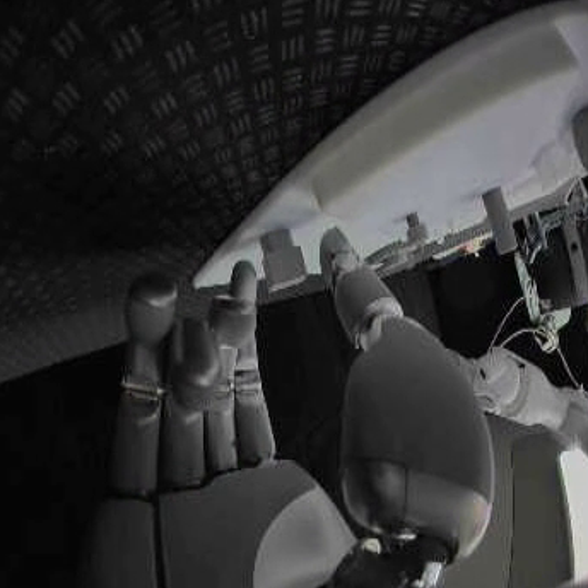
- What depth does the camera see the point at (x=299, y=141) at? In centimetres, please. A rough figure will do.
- 8cm
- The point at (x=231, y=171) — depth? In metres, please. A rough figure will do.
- 0.08m
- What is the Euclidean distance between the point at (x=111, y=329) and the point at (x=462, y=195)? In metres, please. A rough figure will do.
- 0.28m
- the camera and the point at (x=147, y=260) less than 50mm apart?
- No
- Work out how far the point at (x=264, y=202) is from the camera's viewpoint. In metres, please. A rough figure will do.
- 0.10m
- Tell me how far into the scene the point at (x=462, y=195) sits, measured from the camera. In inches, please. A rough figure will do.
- 5in
